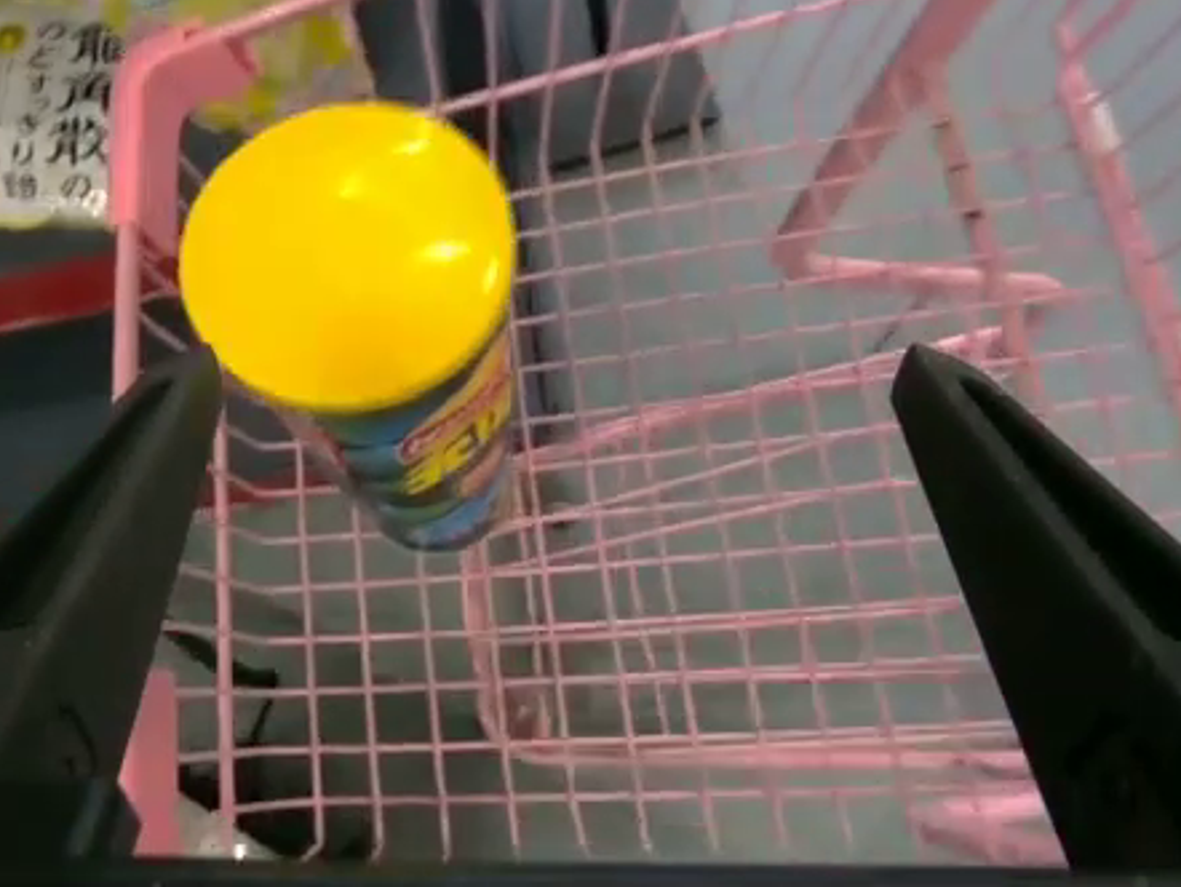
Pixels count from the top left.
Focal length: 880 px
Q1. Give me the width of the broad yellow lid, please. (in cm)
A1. About 6.8 cm.

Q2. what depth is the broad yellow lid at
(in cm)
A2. About 17.6 cm.

